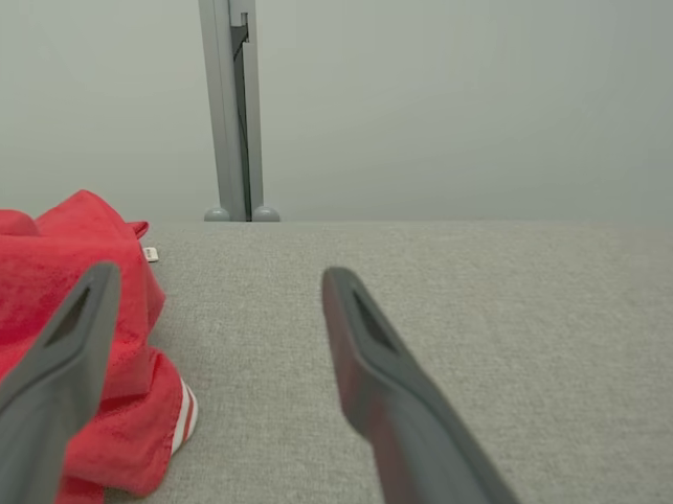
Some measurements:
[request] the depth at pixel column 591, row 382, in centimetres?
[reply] 27.0 cm
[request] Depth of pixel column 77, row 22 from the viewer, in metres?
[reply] 0.576 m
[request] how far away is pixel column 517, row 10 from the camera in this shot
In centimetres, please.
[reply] 60.4 cm
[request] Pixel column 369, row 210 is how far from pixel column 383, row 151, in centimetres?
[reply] 8.4 cm
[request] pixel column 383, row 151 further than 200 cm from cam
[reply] no
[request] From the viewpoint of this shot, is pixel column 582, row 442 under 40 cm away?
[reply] yes
